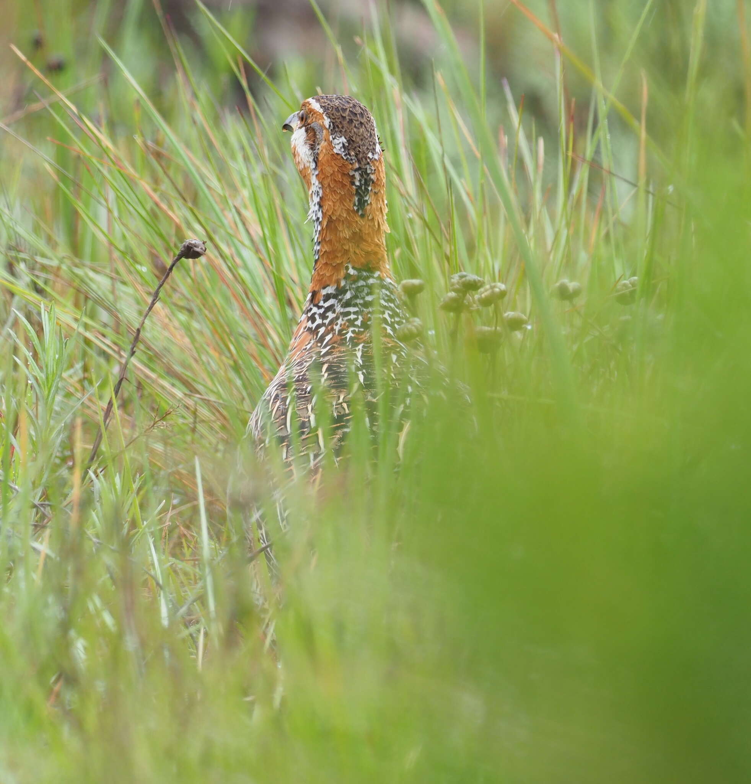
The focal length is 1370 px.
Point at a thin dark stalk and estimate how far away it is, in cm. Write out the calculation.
Pixel: (183, 254)
Endpoints: (87, 469), (189, 240)
Size in the image = √((189 − 87)² + (469 − 240)²) = 251 px
Actual size ≈ 7.7 cm
Depth = focal length × actual size ÷ size in the image = 1370 × 7.7 ÷ 251 = 42.0 cm
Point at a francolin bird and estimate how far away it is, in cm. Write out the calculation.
Pixel: (336, 287)
Endpoints: (314, 463), (352, 99)
Size in the image = √((352 − 314)² + (463 − 99)²) = 366 px
Actual size ≈ 13.1 cm
Depth = focal length × actual size ÷ size in the image = 1370 × 13.1 ÷ 366 = 49.0 cm
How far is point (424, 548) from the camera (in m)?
0.264
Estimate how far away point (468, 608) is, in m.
0.260
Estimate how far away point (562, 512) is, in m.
0.258
